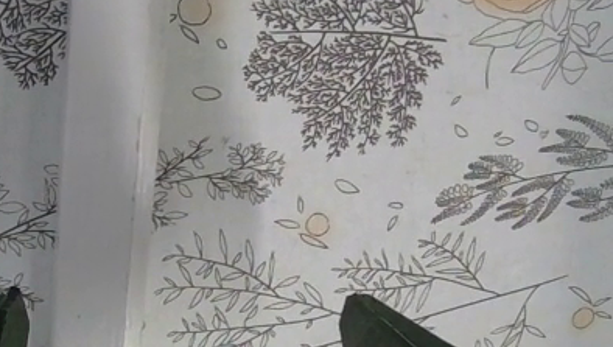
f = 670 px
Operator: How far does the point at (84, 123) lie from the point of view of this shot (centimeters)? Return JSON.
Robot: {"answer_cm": 16.9}
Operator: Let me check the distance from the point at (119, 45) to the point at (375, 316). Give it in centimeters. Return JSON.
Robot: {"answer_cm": 9.5}
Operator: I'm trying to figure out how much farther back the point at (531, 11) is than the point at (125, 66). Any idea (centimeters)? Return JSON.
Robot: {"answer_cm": 4.8}
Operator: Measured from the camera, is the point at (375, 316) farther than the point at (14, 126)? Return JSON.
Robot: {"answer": false}
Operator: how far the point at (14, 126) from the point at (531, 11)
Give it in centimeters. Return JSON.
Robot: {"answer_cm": 15.5}
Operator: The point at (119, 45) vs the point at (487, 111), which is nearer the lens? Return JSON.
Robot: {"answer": "point at (119, 45)"}
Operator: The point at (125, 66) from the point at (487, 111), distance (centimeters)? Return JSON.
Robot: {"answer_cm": 11.2}
